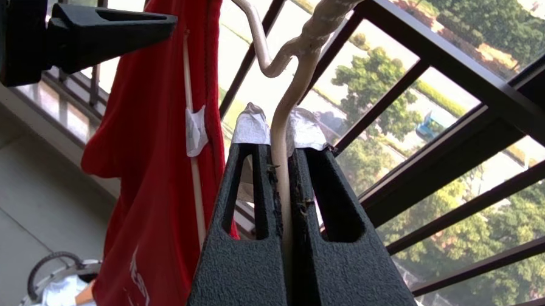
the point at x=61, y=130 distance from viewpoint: 965 mm
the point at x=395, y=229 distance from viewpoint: 754 mm
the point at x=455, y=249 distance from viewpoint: 716 mm
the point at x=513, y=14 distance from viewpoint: 479 mm
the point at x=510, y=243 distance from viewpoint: 658 mm
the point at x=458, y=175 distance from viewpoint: 626 mm
